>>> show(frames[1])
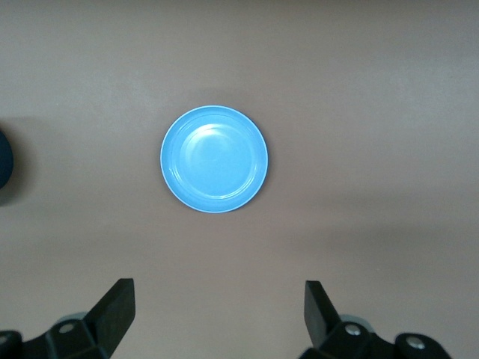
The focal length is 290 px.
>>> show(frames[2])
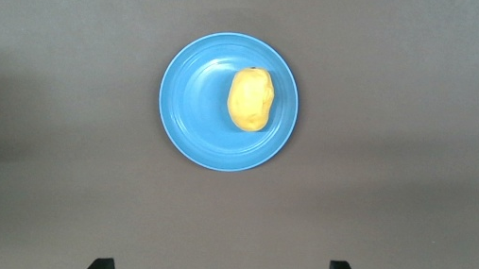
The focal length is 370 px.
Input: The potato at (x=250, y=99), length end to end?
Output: Probably 87 millimeters.
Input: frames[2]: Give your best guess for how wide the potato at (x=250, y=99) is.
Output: Roughly 61 millimeters.
